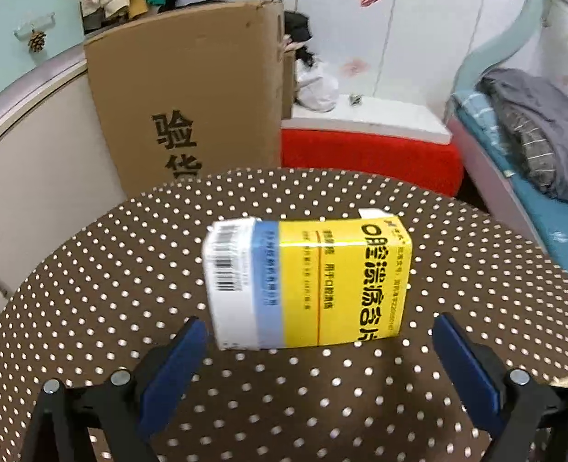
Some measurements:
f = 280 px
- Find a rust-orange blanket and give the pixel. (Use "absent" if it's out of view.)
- absent
- Do you have the round brown polka-dot table in sight?
- yes
- Is pixel x=194, y=429 at less than 20 centimeters from the camera?
- yes
- What's the distance from my viewpoint to the large cardboard box @ x=188, y=102? (Use "absent" if it's out of view.)
- 54.4 centimeters
